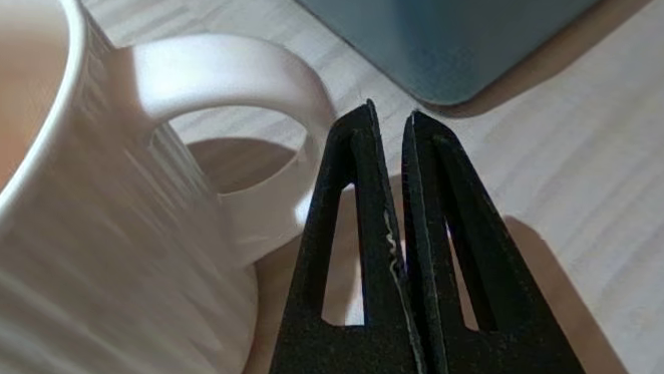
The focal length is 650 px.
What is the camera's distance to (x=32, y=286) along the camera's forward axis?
9.2cm

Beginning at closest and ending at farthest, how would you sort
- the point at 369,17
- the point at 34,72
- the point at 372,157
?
the point at 372,157
the point at 34,72
the point at 369,17

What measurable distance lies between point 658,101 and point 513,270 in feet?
0.396

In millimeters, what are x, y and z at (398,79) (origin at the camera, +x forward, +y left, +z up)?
(194, -20, 33)

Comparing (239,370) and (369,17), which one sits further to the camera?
(369,17)

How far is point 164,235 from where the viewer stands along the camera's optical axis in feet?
0.384

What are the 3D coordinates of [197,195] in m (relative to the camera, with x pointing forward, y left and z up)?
(0.134, 0.028, -0.001)

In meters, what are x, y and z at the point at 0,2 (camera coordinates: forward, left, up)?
(0.129, 0.067, 0.037)

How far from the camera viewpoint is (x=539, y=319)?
3.23 inches

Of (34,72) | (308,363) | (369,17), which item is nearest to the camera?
(308,363)

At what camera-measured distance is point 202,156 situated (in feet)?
0.684

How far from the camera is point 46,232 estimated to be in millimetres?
91

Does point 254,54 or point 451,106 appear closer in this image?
point 254,54

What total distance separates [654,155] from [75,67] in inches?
5.85

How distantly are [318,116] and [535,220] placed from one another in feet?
0.268

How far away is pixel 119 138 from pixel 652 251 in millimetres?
130

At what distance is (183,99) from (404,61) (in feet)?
0.278

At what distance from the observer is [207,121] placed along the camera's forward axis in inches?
8.50

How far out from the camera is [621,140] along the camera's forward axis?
0.584ft

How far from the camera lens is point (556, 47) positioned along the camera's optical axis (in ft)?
0.651

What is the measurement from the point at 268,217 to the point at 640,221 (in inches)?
3.78

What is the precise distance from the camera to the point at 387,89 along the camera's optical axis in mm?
205

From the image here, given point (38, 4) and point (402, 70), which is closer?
point (38, 4)
